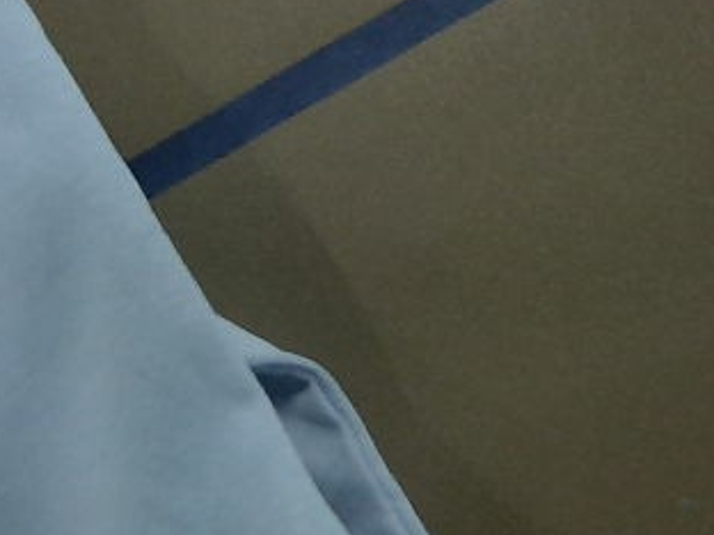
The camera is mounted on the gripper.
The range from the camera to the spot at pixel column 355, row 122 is 8.0 inches.
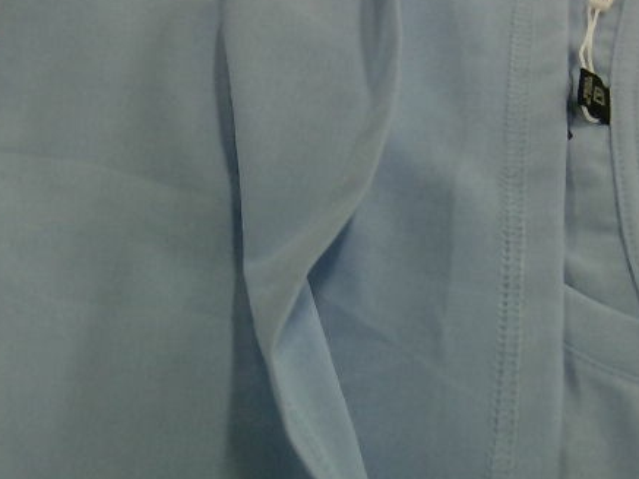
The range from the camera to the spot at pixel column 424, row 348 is 7.9 inches.
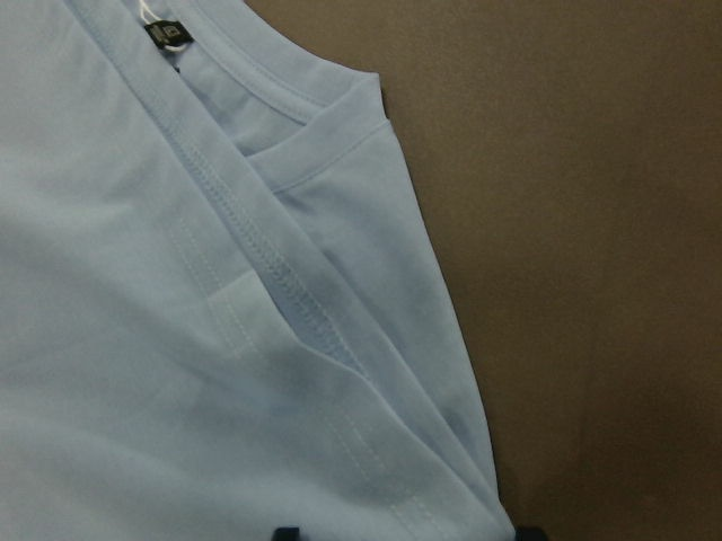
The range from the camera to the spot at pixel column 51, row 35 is 9.6 inches.
